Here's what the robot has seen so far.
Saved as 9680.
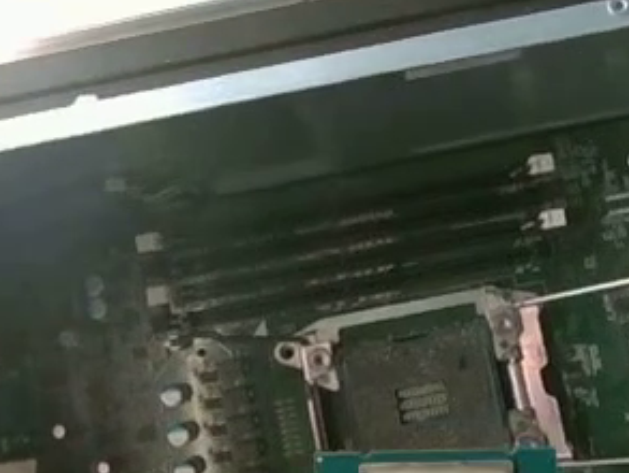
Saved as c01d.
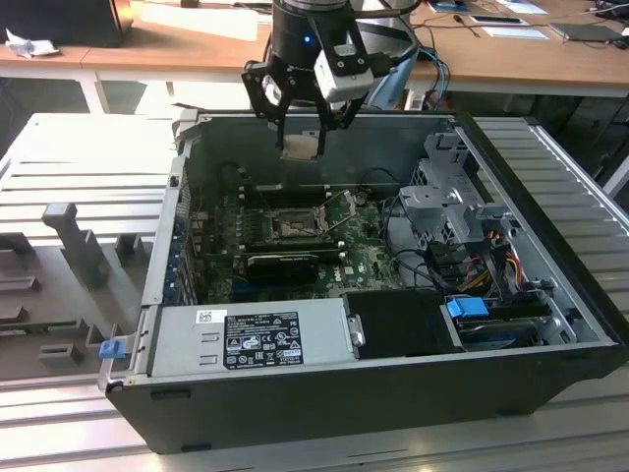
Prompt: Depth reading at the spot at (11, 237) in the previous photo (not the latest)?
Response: It's about 33 centimetres away.

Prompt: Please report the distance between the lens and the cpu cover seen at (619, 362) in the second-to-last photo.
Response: 31 centimetres or so.

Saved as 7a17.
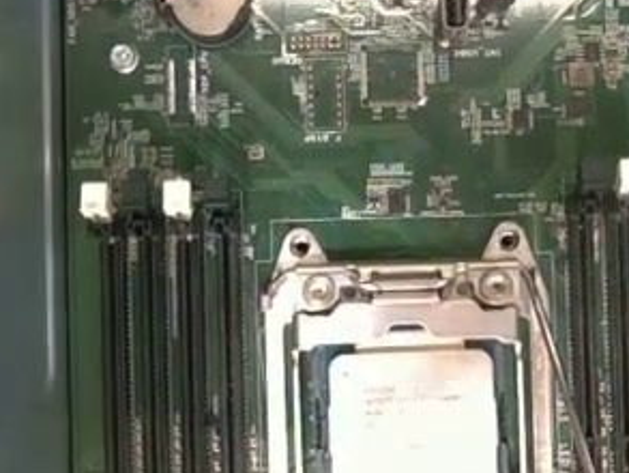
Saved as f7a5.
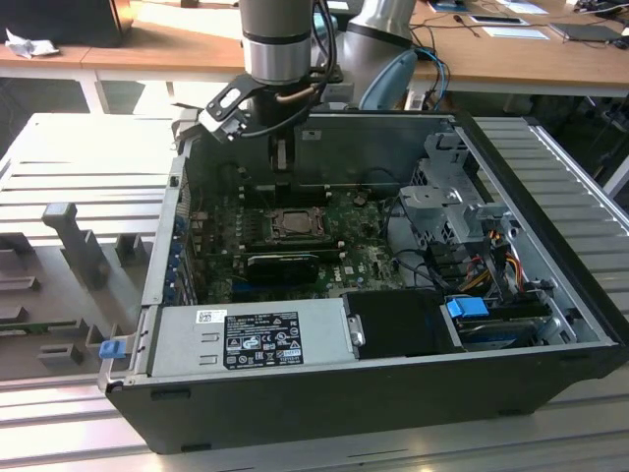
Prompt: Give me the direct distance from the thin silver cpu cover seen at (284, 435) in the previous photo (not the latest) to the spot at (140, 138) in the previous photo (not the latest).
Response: roughly 9 centimetres

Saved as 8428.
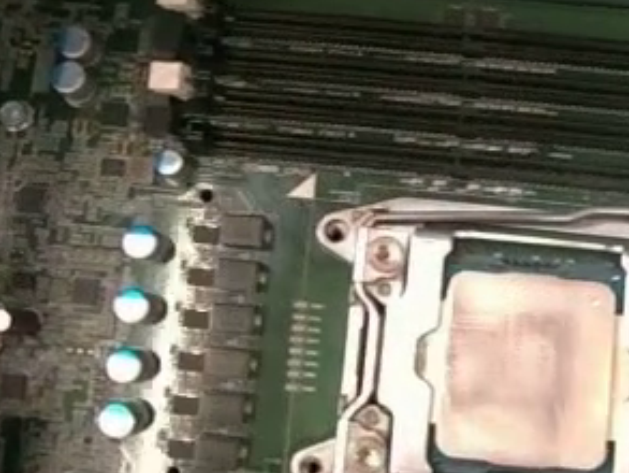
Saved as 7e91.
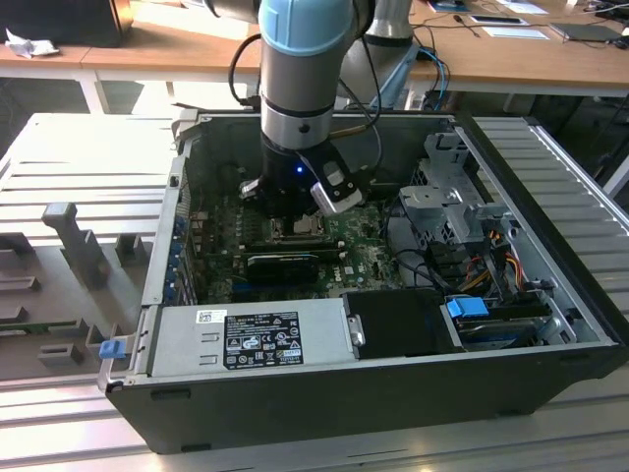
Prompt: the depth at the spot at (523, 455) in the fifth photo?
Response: About 19 centimetres from the camera.

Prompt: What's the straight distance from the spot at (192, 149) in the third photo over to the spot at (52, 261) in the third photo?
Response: Best guess: 5 centimetres.

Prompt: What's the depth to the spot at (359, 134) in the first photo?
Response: It's 28 centimetres away.

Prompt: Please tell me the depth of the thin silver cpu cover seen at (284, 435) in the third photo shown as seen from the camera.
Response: 23 centimetres from the camera.

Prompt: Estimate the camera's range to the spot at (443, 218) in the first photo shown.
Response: The camera is 32 centimetres from the spot at (443, 218) in the first photo shown.

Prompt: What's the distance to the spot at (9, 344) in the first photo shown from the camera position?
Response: Close to 34 centimetres.

